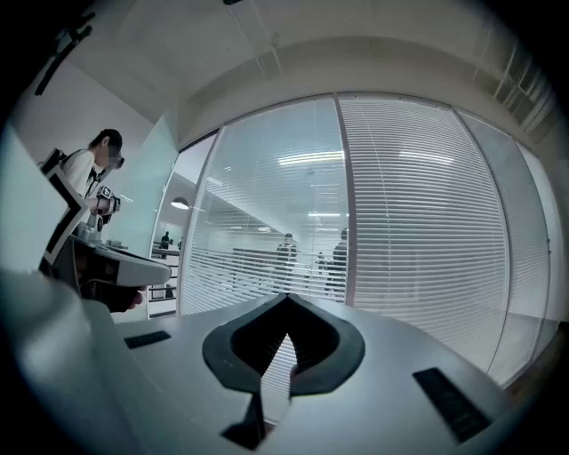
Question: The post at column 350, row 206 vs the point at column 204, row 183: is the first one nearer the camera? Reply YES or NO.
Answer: YES

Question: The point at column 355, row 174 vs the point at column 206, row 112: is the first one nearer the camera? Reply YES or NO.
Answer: YES

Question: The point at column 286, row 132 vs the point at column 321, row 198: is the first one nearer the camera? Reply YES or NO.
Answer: NO

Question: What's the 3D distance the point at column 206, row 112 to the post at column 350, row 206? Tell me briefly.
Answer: Roughly 187 cm in a straight line.

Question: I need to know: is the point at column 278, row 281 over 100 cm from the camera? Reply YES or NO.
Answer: NO

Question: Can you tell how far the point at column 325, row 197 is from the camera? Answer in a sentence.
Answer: The depth is 60 cm.

